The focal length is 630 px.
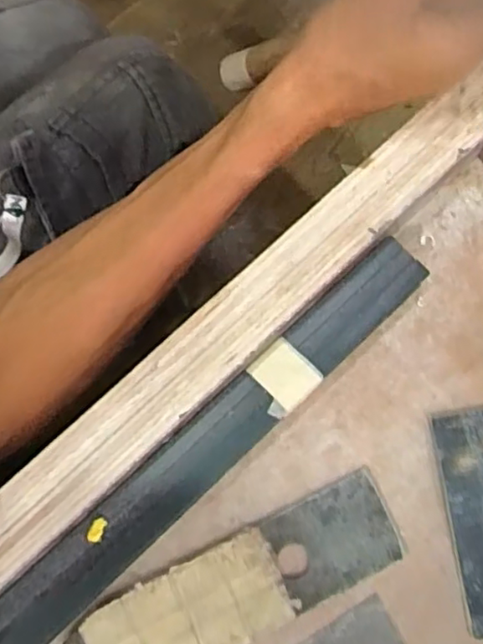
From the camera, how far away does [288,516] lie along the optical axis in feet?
1.105

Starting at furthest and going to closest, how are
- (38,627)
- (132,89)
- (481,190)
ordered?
(132,89) → (481,190) → (38,627)

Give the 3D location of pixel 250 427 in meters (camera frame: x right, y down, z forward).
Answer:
(0.006, 0.054, 0.325)

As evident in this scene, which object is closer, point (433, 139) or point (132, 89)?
point (433, 139)

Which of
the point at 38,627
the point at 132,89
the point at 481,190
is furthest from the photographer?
the point at 132,89

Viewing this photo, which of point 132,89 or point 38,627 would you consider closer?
point 38,627

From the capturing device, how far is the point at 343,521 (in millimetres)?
333

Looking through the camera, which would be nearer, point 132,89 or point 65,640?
point 65,640

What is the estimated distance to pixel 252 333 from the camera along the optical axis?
317mm

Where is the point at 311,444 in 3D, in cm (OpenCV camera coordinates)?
(4.0, 6.7, 34.6)

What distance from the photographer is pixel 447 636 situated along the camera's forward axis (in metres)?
0.322

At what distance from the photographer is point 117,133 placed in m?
0.416

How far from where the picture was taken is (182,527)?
345mm

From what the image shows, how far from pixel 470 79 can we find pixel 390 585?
10.90 inches

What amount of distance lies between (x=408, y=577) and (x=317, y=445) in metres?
0.083

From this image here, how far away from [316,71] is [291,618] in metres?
0.275

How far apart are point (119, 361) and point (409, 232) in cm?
18.2

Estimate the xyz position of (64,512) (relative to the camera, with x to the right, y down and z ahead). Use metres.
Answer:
(-0.082, 0.089, 0.308)

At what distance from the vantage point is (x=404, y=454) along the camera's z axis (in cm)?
34.1

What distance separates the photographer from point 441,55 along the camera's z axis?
28.8cm

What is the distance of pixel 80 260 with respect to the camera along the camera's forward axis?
33.4 cm

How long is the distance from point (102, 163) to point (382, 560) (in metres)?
0.292

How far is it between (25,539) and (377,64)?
10.92 inches
